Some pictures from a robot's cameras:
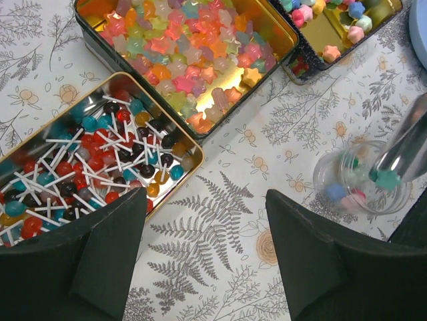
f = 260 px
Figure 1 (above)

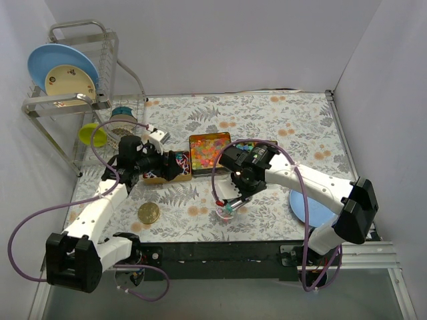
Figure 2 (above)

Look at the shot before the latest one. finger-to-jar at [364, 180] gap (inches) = 8.7
